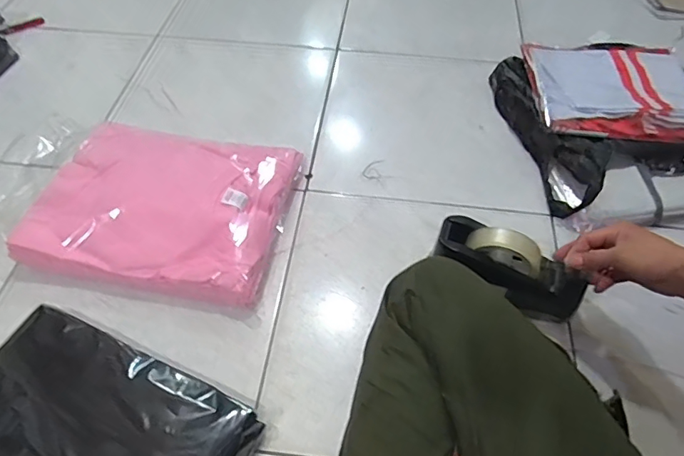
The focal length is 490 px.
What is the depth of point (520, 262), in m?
0.608
